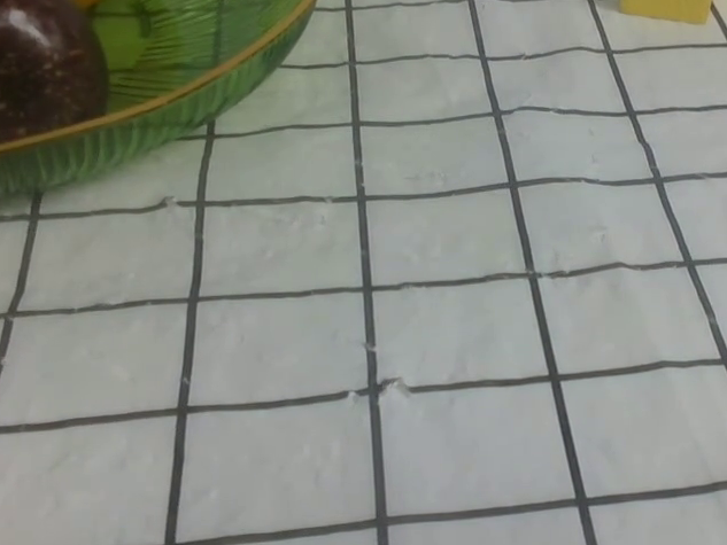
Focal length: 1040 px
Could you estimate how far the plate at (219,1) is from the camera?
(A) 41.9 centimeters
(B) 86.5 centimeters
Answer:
(A) 41.9 centimeters
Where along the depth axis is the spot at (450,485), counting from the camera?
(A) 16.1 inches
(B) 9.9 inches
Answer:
(B) 9.9 inches
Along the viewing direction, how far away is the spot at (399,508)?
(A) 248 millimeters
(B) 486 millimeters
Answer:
(A) 248 millimeters
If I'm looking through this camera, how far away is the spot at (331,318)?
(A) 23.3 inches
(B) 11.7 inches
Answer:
(B) 11.7 inches
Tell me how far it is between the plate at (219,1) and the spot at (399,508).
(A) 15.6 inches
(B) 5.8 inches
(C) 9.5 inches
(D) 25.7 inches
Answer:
(C) 9.5 inches
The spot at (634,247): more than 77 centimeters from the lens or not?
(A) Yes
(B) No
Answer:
(B) No
